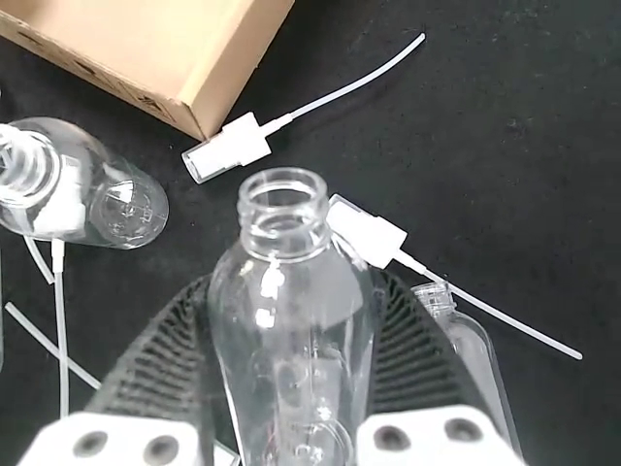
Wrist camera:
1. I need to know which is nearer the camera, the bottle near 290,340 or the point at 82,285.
the bottle near 290,340
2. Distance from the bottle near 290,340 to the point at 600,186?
21.1 cm
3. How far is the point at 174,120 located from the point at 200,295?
12.6 cm
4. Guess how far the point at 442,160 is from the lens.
23.5 cm
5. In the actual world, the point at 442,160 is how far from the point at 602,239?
9.2 cm
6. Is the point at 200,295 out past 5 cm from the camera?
yes
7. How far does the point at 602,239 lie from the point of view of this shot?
23.1 cm
